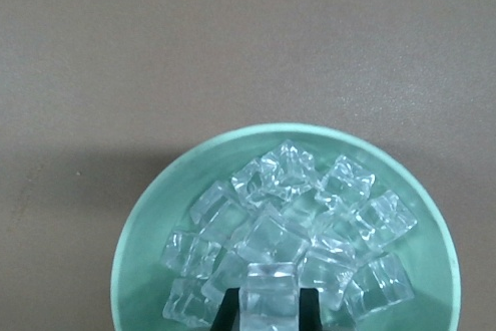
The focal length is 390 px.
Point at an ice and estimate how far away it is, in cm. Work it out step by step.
Location: (269, 293)
Opposite edges: (239, 300), (298, 300)
Size in the image = 298 - 239 = 59 px
True size: about 2.2 cm
Distance = focal length * true size / size in the image = 390 * 2.2 / 59 = 14.5 cm
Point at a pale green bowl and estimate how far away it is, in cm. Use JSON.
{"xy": [425, 322], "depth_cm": 15.7}
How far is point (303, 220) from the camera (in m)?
0.172
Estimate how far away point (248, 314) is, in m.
0.142
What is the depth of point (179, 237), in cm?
17.5
